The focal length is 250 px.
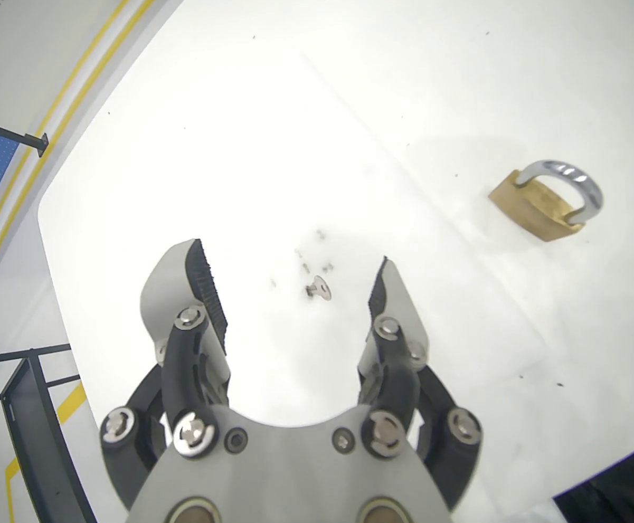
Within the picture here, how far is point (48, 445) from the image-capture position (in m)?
0.64

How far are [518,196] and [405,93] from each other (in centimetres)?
11.6

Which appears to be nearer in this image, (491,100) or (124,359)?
(491,100)

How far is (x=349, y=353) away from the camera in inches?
7.59

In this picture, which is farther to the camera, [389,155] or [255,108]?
[255,108]

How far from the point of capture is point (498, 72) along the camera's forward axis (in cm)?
17.6

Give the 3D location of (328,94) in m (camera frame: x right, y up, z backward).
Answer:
(0.010, 0.143, -0.215)

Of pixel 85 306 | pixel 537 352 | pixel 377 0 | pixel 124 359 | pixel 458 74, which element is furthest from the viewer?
pixel 85 306

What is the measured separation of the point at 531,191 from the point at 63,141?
222.4 cm

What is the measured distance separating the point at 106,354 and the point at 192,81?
0.34 m

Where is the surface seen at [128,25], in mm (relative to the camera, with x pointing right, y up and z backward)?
(-1063, 1344, -1237)

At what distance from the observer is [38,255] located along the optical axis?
1417 millimetres

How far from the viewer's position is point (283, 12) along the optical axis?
9.28 inches

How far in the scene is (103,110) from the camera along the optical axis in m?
0.32

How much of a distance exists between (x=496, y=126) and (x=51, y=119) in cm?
242.1

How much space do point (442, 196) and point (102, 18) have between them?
2.20 m

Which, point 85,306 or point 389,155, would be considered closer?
point 389,155

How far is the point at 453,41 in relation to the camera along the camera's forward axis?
18.7cm

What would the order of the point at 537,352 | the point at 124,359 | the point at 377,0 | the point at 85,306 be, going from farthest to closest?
the point at 85,306 > the point at 124,359 > the point at 377,0 > the point at 537,352

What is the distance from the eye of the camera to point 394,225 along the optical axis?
0.625 feet

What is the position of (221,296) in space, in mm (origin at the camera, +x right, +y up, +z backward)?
(-91, -33, -234)

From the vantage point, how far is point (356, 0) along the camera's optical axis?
0.21 metres

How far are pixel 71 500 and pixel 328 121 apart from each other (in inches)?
44.49
